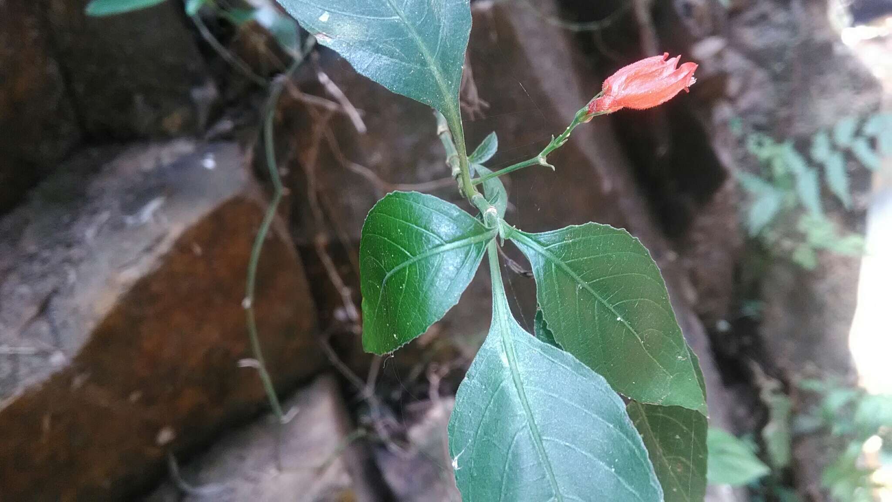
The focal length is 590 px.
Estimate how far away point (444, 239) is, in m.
0.191
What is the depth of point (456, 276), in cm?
19.0
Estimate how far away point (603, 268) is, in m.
0.189
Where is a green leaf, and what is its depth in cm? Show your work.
Pixel: (613, 311)
Endpoints: (547, 232), (704, 413)
Span in pixels = √((704 - 547)² + (413 - 232)²) = 240 px
True span ≈ 7.7 cm
Depth = focal length × true span / span in pixels = 590 × 7.7 / 240 = 18.9 cm
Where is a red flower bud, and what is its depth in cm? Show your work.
Pixel: (644, 84)
Endpoints: (589, 103), (696, 66)
Span in pixels = √((696 - 589)² + (103 - 66)²) = 113 px
True span ≈ 3.5 cm
Depth = focal length × true span / span in pixels = 590 × 3.5 / 113 = 18.3 cm
